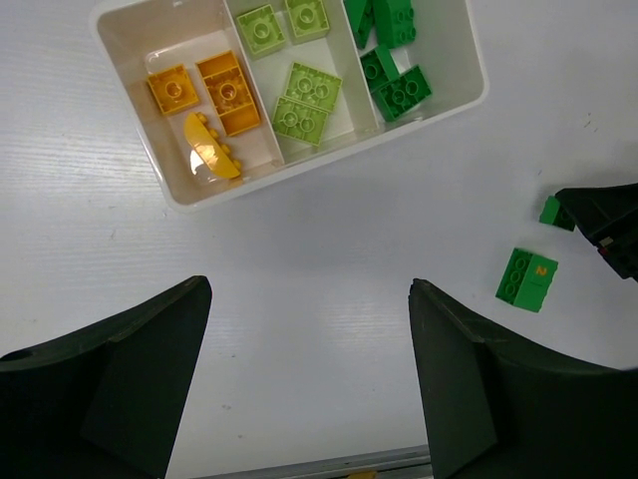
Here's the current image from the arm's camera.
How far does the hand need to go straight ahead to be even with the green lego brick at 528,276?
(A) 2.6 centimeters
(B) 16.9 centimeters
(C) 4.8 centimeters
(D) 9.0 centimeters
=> (B) 16.9 centimeters
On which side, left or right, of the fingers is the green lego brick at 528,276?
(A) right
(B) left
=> (A) right
